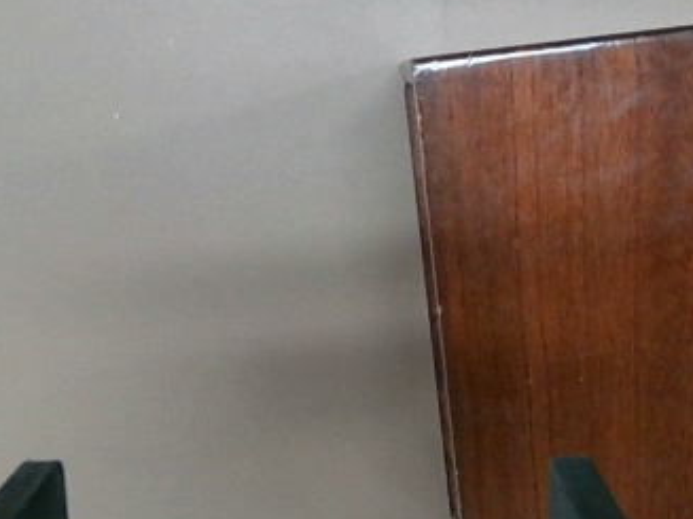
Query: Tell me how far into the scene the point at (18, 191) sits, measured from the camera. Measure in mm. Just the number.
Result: 575
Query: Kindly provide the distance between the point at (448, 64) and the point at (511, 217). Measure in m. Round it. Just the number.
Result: 0.07
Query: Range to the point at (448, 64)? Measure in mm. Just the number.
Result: 348
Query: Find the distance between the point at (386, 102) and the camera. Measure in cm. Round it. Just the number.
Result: 56
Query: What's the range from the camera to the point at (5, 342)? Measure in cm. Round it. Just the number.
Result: 60
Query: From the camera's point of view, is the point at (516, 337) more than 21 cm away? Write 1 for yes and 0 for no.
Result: 1
